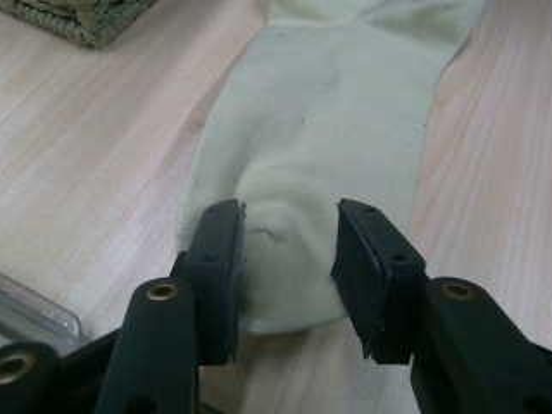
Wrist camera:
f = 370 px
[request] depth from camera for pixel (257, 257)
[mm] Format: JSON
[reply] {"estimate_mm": 96}
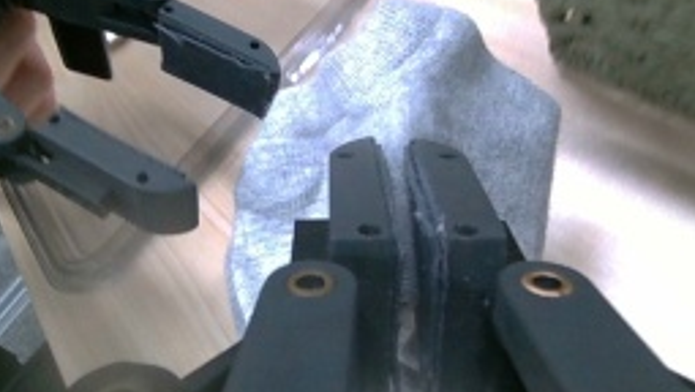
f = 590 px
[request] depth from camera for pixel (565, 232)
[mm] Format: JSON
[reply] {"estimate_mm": 168}
